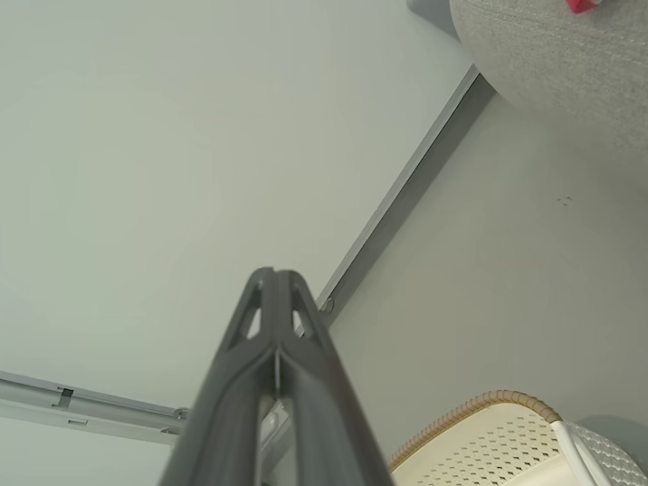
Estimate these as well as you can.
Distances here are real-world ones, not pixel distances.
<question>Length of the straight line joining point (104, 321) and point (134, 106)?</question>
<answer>Approximately 43.7 cm.</answer>
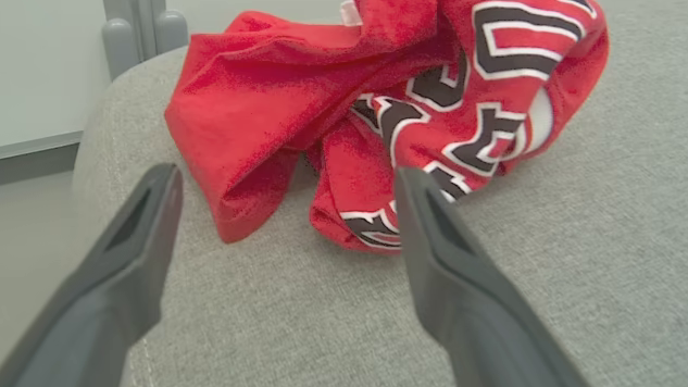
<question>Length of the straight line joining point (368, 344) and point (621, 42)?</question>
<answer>Approximately 30.3 cm.</answer>
